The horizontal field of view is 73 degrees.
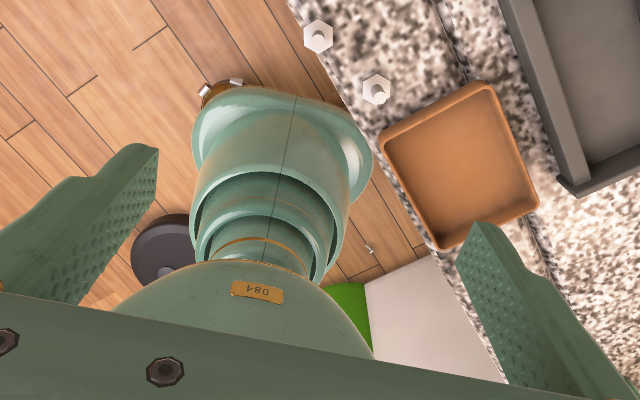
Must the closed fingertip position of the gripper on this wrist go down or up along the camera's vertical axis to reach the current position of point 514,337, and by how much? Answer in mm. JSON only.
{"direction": "down", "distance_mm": 34}

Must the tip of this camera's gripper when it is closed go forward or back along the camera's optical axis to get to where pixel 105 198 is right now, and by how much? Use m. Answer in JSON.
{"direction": "back", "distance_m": 0.044}

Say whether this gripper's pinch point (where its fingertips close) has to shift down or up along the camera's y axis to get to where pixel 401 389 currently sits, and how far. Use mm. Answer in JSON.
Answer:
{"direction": "down", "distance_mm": 24}

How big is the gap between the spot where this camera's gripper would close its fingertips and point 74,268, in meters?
0.08

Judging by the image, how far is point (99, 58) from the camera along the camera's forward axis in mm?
1220

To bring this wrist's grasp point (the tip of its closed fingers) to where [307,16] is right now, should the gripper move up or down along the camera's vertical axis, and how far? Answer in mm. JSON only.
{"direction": "up", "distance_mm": 147}

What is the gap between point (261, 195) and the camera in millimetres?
755

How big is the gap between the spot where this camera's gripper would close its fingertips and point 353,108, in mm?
237

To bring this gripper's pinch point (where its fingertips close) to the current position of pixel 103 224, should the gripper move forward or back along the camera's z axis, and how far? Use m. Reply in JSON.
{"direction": "back", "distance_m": 0.047}

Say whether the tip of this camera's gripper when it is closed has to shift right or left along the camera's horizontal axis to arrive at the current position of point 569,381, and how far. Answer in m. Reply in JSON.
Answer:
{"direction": "right", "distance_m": 0.056}

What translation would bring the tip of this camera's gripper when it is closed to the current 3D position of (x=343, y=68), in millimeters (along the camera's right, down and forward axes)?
(20, -111, 202)

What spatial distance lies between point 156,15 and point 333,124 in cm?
58.4

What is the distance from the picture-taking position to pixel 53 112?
129.4cm

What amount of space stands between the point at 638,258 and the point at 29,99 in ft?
4.89

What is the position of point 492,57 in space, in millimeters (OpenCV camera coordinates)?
(140, -116, 351)

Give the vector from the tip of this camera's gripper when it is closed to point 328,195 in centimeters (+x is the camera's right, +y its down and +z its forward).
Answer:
(1.7, -1.2, 67.4)

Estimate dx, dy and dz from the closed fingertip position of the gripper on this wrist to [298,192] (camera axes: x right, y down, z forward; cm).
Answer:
(-3.9, -1.7, 64.4)

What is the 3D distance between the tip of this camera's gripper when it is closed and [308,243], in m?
0.64

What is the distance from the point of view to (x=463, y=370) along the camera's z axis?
1.09 metres

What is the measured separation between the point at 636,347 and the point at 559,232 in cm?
20.5
